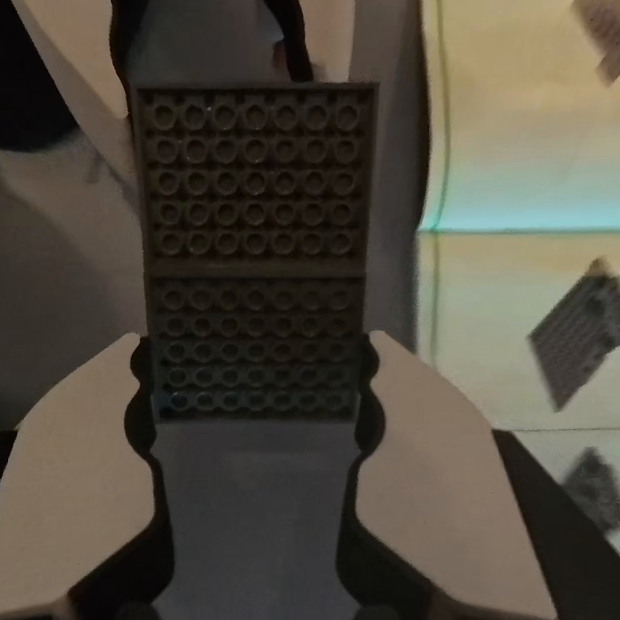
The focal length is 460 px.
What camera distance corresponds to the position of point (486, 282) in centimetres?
24.7

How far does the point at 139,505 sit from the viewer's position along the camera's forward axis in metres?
0.069

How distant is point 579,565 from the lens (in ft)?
0.221

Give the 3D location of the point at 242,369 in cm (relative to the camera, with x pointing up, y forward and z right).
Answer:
(-1.9, 14.0, -2.2)

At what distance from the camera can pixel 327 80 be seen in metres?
0.139

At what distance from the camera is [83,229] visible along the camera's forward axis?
0.222 metres

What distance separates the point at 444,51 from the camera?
9.68 inches

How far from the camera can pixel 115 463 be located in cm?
7.6

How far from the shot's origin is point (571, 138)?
24.4 centimetres

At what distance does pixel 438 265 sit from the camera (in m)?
0.244
